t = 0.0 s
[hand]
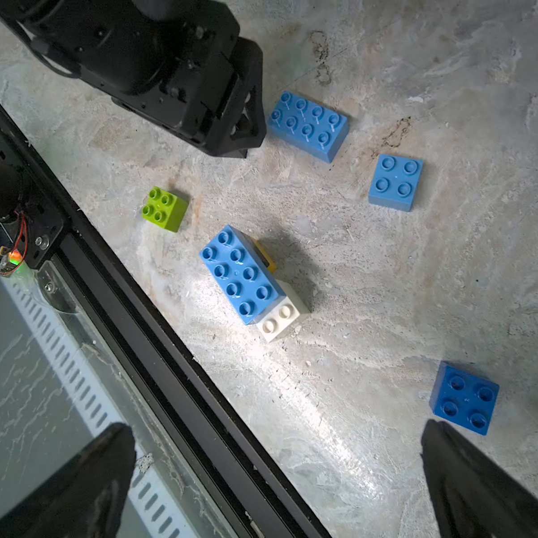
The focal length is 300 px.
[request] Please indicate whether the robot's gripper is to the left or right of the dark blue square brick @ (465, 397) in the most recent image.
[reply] left
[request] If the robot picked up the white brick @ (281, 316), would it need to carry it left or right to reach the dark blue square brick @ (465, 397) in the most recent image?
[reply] right
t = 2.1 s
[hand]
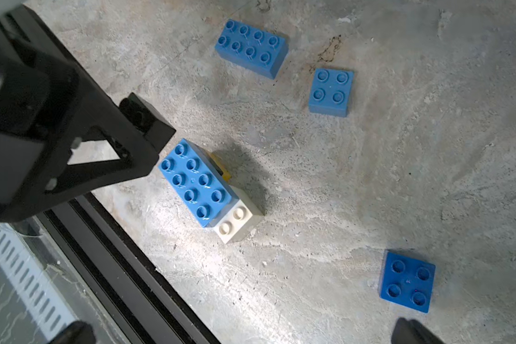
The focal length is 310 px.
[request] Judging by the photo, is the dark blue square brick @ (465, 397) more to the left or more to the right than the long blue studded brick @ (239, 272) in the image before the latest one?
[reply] right
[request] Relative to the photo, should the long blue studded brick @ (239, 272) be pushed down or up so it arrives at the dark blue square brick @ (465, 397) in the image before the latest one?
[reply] down
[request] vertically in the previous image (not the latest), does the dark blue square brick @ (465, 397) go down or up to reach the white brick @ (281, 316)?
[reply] up
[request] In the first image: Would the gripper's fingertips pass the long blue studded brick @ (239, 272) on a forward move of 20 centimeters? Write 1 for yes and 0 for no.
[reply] 1
